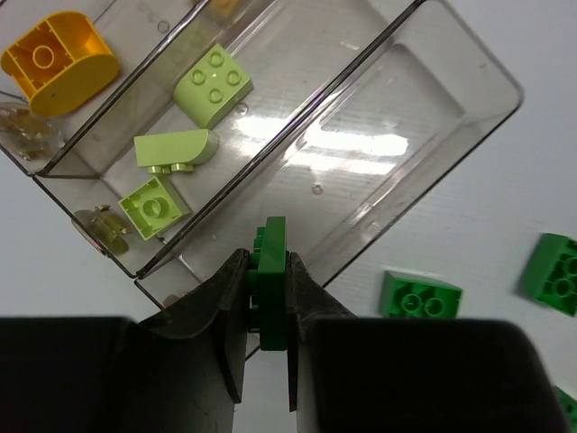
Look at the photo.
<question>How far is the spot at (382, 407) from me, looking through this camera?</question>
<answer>about 0.029 m</answer>
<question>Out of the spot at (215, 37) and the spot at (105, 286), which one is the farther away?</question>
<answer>the spot at (105, 286)</answer>
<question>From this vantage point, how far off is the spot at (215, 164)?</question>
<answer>about 0.254 m</answer>
